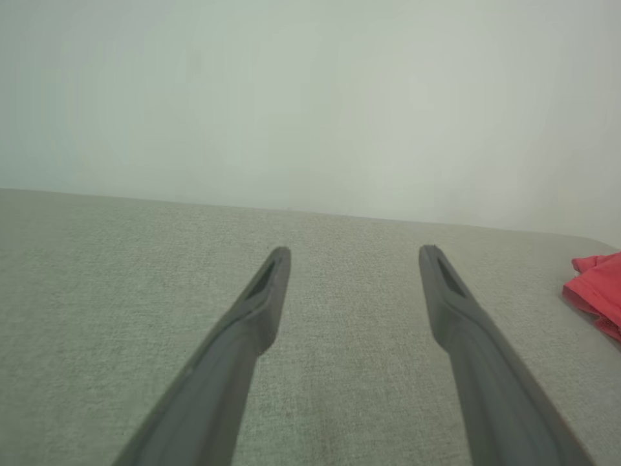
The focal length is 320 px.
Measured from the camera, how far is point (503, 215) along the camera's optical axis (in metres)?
0.643

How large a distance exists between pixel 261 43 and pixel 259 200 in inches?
9.04

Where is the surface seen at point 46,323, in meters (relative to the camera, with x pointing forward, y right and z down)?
(0.185, -0.147, 0.051)

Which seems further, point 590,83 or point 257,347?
point 590,83

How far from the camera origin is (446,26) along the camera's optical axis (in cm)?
45.3

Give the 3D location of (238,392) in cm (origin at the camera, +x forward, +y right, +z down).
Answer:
(7.2, -1.6, 3.7)

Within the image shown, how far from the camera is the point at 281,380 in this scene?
17.2 cm

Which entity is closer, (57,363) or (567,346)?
(57,363)

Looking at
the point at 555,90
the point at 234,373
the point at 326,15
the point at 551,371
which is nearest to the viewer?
the point at 234,373

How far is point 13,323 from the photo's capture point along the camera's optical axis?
18.2 centimetres

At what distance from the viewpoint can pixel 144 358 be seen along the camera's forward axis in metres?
0.173

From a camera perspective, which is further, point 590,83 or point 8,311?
point 590,83

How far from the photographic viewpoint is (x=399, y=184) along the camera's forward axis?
56.8 centimetres

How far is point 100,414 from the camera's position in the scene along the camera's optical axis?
0.147 m

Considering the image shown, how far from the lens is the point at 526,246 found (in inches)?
16.26

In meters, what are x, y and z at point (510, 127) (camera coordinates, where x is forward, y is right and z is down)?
(0.546, 0.375, -0.200)

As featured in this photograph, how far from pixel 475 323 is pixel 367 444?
116mm

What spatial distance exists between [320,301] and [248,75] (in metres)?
0.361

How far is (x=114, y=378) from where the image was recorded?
0.532 ft

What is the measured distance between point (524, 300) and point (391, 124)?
35.1 cm

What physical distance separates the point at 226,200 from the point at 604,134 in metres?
0.786

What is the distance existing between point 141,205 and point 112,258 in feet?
0.351

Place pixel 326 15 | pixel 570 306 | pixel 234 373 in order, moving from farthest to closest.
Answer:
pixel 326 15, pixel 570 306, pixel 234 373
